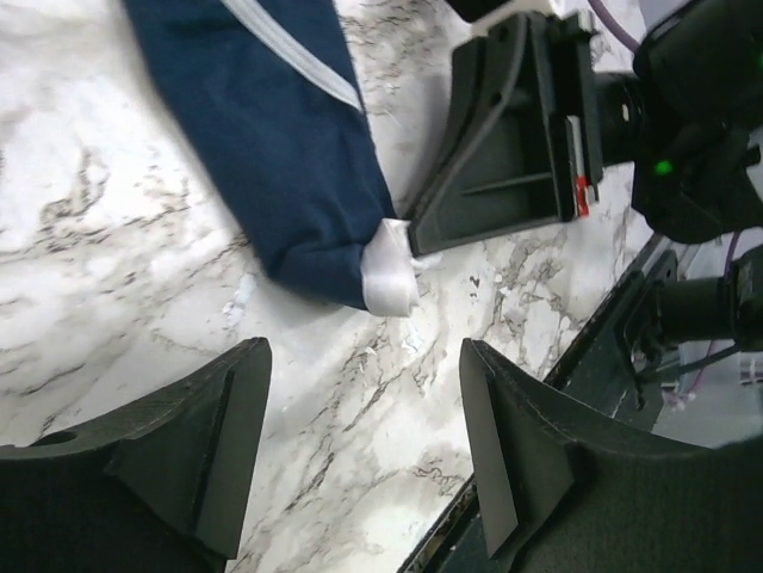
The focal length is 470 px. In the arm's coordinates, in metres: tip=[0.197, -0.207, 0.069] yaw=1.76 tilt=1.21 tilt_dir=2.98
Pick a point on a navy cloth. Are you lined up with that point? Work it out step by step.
Navy cloth: at (287, 154)
Where the gripper would land if lowered straight down: (273, 359)
Offset right in the picture ≈ -0.008 m, ignoring height (the point only appears right of the landing spot because of the viewpoint)
Offset up in the picture ≈ 0.082 m
Picture right, in the arm's axes = (cos(yaw), sin(yaw)) = (cos(1.76), sin(1.76)) = (-0.188, 0.982)
Picture up, in the arm's axes = (-sin(yaw), cos(yaw)) = (-0.982, -0.188)
Move = offset right × picture right + offset up × picture up = -0.008 × (-0.188, 0.982) + 0.082 × (-0.982, -0.188) = (-0.079, -0.023) m
Target = tip + move = (0.197, -0.207) + (-0.079, -0.023) = (0.118, -0.230) m
Distance to move = √((-0.079)² + (-0.023)²) = 0.082 m
Lined up (within 0.02 m)? 0.082 ≥ 0.02, so no
